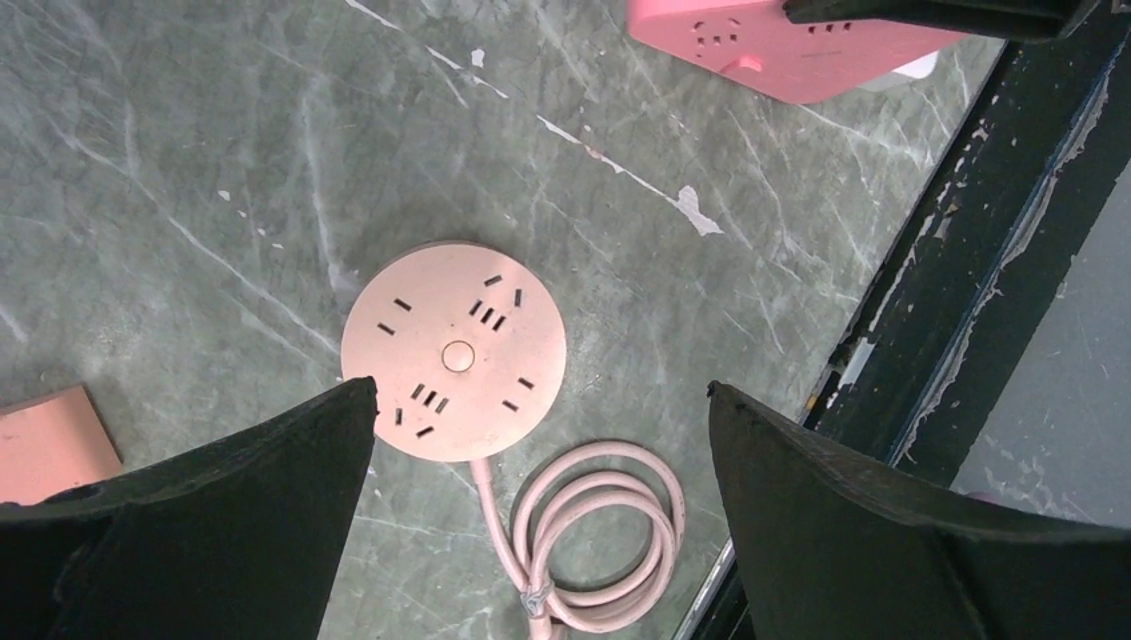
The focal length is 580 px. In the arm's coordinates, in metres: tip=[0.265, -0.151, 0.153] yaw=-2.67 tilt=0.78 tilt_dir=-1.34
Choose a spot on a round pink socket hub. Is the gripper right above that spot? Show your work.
Round pink socket hub: at (454, 336)
Spot straight below the gripper: (492, 326)
Gap right in the picture ≈ -0.018 m
Gap up in the picture ≈ -0.004 m
Picture right, in the arm's axes = (cos(yaw), sin(yaw)) = (cos(-2.67), sin(-2.67)) = (-0.891, -0.454)
Picture up, in the arm's axes = (-sin(yaw), cos(yaw)) = (0.454, -0.891)
Move = gap right × picture right + gap up × picture up = -0.018 × (-0.891, -0.454) + (-0.004) × (0.454, -0.891) = (0.014, 0.012) m
New position = tip + move = (0.265, -0.151) + (0.014, 0.012) = (0.279, -0.139) m
Length of the move = √(0.014² + 0.012²) = 0.018 m
Lined up (within 0.02 m)? 0.018 < 0.02, so yes
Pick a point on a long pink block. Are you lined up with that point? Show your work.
Long pink block: at (56, 450)
Spot straight below the gripper: (492, 326)
Gap right in the picture ≈ -0.175 m
Gap up in the picture ≈ -0.046 m
Picture right, in the arm's axes = (cos(yaw), sin(yaw)) = (cos(-2.67), sin(-2.67)) = (-0.891, -0.454)
Picture up, in the arm's axes = (-sin(yaw), cos(yaw)) = (0.454, -0.891)
Move = gap right × picture right + gap up × picture up = -0.175 × (-0.891, -0.454) + (-0.046) × (0.454, -0.891) = (0.135, 0.120) m
New position = tip + move = (0.265, -0.151) + (0.135, 0.120) = (0.400, -0.031) m
Length of the move = √(0.135² + 0.120²) = 0.181 m
Lined up (within 0.02 m)? 0.181 ≥ 0.02, so no
